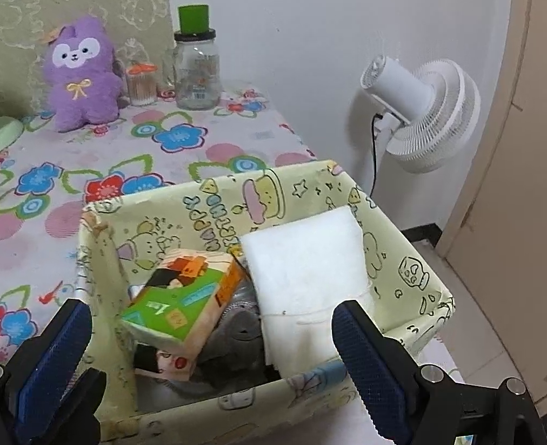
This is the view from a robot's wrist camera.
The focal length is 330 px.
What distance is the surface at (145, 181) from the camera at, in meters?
0.393 m
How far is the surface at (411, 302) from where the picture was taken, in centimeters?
19.6 cm
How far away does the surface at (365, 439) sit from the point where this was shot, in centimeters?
19.3 cm
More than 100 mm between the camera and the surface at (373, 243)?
yes
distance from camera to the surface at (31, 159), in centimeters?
41.8 cm
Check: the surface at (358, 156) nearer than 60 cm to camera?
no
